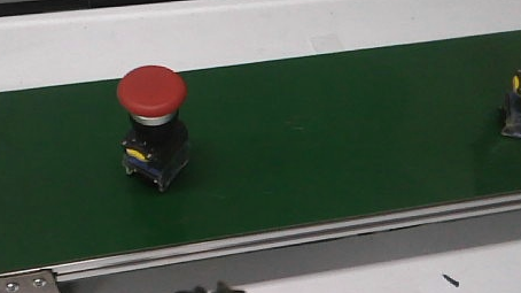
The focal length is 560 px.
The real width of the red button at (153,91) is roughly 3.9 centimetres.
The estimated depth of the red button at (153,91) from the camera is 32.0 centimetres.
